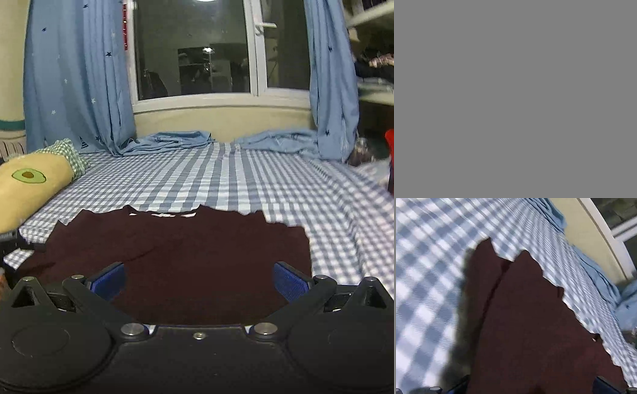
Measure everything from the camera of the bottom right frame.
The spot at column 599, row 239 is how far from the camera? Approximately 1.223 m
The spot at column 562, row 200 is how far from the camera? Approximately 1.104 m
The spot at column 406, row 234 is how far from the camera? Approximately 0.159 m
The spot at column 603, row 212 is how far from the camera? Approximately 1.212 m
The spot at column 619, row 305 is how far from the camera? Approximately 1.194 m
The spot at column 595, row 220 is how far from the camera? Approximately 1.158 m
